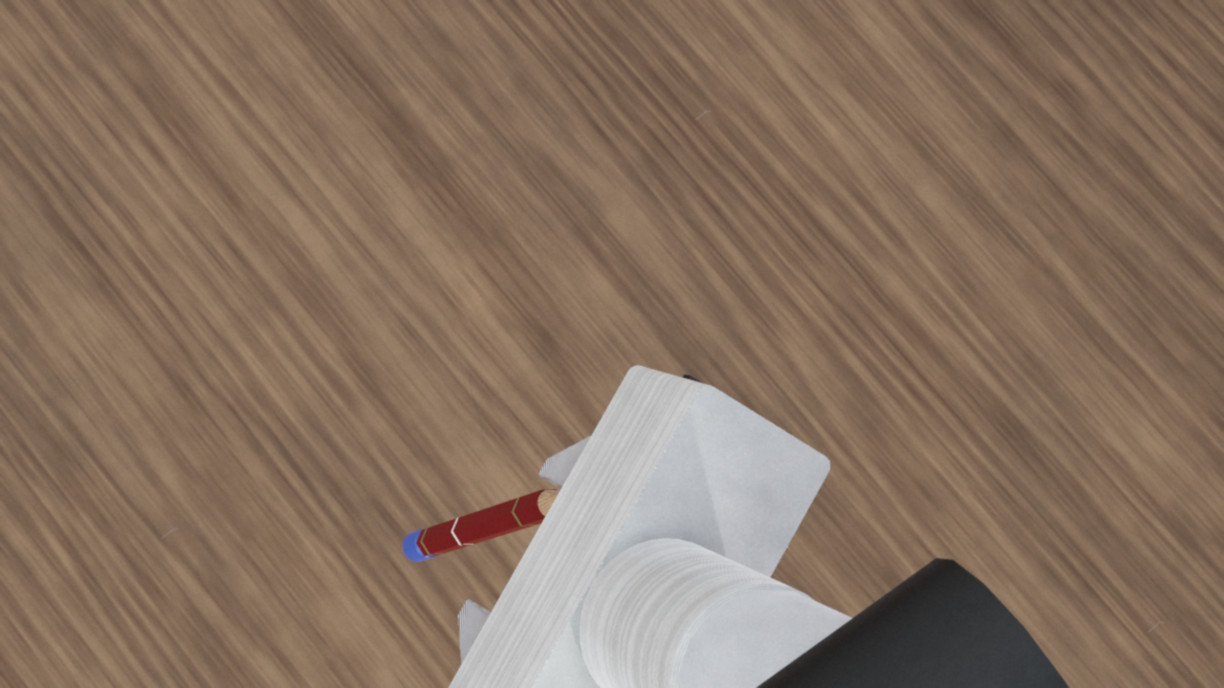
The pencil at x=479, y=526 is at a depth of 0.765 meters.
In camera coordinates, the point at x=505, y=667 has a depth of 0.638 meters.
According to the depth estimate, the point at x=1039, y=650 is 0.475 meters from the camera.
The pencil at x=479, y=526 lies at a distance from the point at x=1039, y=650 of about 0.317 meters.
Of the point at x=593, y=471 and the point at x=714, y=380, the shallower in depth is the point at x=593, y=471.
